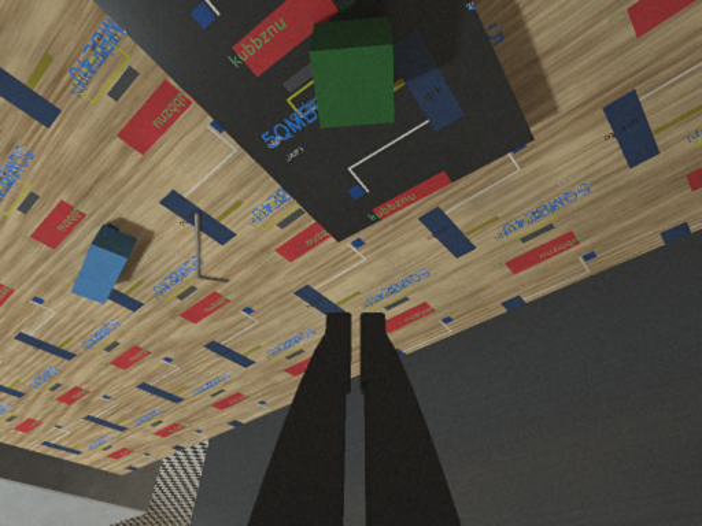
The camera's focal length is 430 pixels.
the hex key near (196,255) or the block near (353,71) in front: the block
the book near (279,110) distance to camera: 283 mm
Distance (the block near (353,71), the book near (279,110)): 76 mm
range to point (410,193): 332 mm
